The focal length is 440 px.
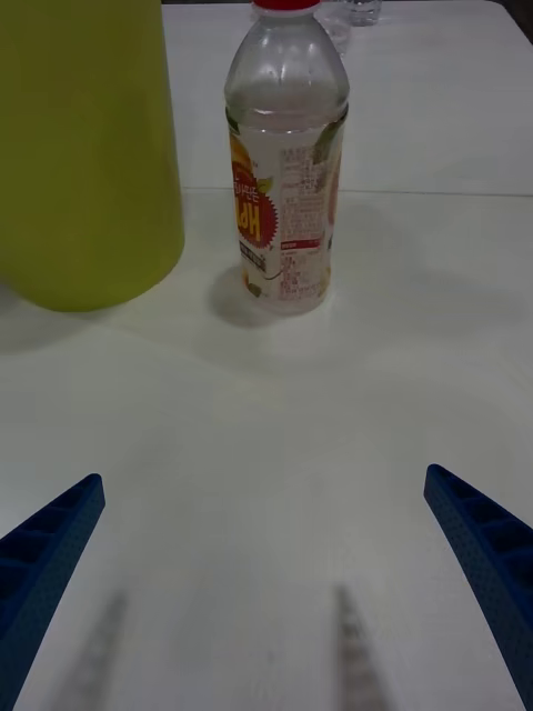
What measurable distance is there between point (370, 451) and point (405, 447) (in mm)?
22

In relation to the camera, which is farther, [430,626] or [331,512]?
[331,512]

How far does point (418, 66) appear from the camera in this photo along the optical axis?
0.609 m

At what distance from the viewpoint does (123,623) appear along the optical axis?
0.207 m

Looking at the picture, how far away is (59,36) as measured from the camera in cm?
20.1

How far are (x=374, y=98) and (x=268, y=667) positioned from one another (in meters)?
0.612

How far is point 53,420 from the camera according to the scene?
0.923 feet

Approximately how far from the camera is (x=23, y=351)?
0.318 m

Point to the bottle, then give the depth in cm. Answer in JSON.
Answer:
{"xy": [285, 167], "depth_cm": 23.5}

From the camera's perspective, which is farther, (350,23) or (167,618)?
(350,23)

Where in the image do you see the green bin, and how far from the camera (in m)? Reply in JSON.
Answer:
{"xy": [89, 154], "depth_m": 0.250}

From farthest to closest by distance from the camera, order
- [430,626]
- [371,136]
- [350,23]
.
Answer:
1. [350,23]
2. [371,136]
3. [430,626]

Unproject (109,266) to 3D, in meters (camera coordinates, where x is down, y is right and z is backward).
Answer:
(-0.067, -0.110, -0.314)

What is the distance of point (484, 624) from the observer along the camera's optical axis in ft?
0.658

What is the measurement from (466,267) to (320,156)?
0.615 feet

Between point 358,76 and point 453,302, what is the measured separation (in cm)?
43.9

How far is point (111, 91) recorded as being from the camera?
235mm

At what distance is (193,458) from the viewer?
0.261 meters

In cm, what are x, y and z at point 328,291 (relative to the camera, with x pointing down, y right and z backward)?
(-5.3, 5.2, -34.5)
